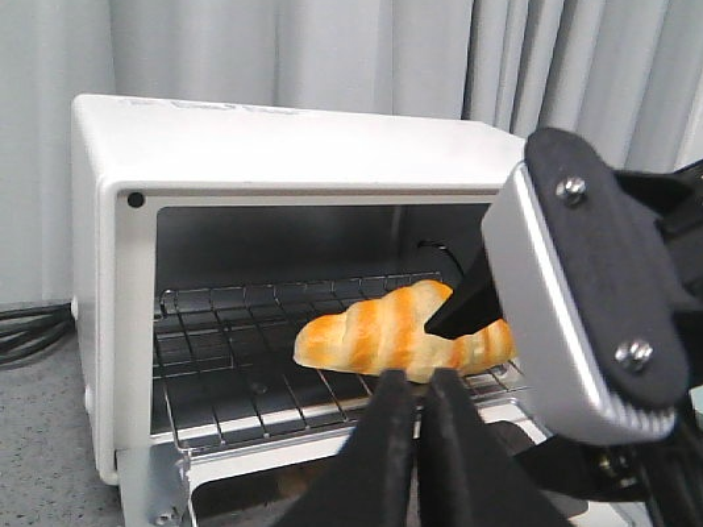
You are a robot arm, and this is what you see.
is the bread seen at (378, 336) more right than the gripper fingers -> no
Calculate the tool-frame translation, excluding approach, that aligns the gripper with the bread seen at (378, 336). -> left by 2.3cm, down by 12.8cm
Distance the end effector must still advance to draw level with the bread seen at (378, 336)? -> 25.4cm
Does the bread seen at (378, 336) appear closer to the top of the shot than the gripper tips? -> yes
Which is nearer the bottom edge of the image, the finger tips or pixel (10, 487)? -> pixel (10, 487)
